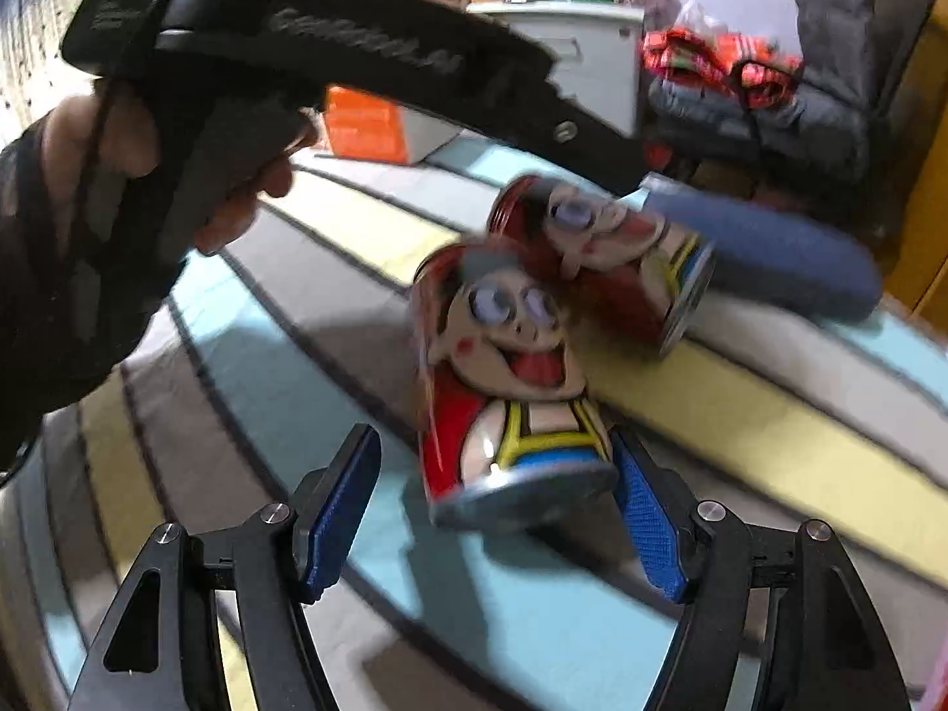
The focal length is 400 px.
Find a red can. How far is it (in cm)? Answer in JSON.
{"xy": [513, 433], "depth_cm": 9.2}
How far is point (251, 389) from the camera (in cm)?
16.3
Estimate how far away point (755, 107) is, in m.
0.46
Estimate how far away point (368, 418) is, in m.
0.15
